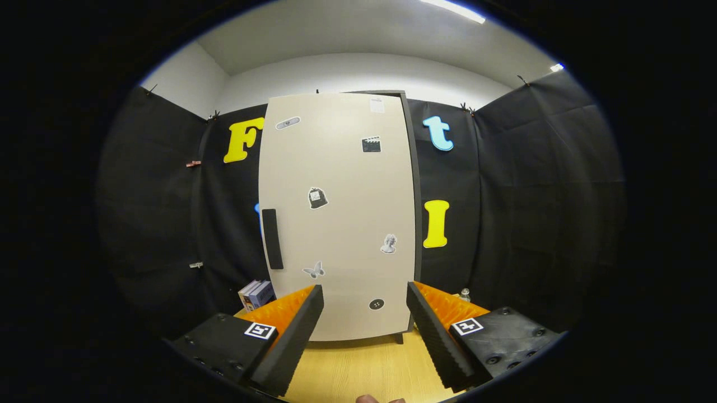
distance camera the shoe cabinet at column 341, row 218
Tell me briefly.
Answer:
Close to 355 mm.
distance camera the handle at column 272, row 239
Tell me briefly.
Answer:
Close to 313 mm.
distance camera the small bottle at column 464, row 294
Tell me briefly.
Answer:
Close to 565 mm.
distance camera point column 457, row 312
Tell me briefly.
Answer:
Close to 84 mm.
